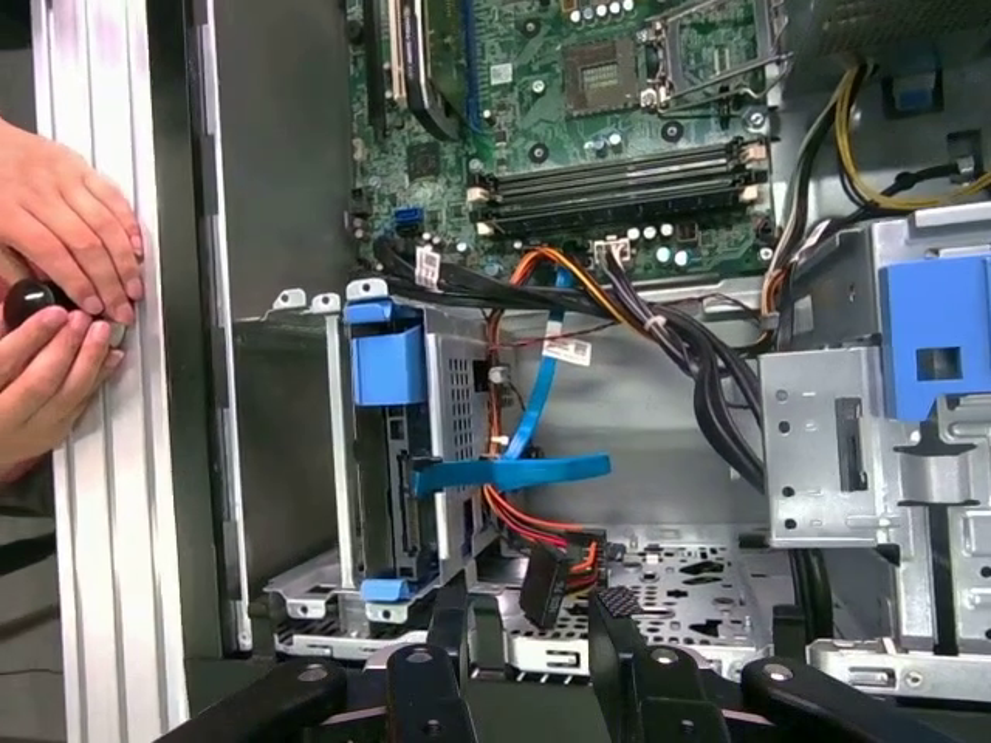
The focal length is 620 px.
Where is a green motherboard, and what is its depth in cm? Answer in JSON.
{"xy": [573, 89], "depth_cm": 35.2}
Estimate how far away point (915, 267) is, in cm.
17.3
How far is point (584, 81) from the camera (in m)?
0.351
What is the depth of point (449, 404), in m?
0.257
